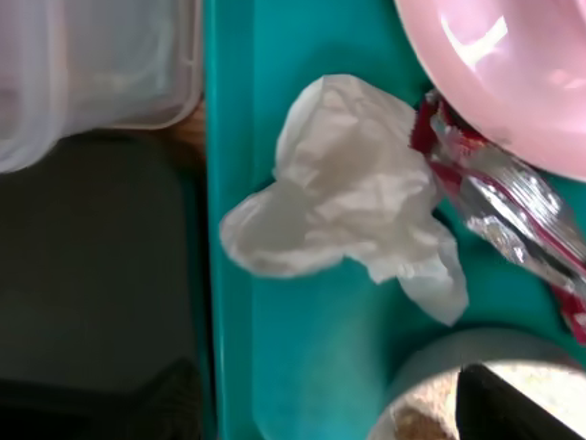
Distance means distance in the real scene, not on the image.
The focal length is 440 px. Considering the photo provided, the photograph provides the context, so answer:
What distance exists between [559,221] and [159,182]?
169mm

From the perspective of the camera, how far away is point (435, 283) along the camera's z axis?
175mm

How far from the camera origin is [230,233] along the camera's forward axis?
0.170 meters

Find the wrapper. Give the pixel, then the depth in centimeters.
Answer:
[547,247], 13.3 centimeters

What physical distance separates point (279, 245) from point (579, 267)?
0.100 meters

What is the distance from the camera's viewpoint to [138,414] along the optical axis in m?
0.069

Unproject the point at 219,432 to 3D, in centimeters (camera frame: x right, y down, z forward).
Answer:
(-3.8, 11.2, 23.3)

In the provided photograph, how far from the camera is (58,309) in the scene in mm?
252

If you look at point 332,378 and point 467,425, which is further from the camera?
point 332,378

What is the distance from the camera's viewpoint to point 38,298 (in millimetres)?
253

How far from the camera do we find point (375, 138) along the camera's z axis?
153 millimetres

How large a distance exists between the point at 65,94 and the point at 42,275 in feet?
0.577

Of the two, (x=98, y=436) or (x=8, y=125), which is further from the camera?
(x=8, y=125)

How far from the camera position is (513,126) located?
0.518 feet

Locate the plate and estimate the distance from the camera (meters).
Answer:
(491,98), 0.159 meters

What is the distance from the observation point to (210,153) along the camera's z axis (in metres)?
0.190

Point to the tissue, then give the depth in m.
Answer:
(344, 205), 0.149 m

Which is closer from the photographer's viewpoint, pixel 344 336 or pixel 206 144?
pixel 206 144

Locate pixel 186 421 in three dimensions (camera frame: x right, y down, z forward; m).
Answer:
(-0.021, 0.040, 0.088)

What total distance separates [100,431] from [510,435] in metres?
0.062
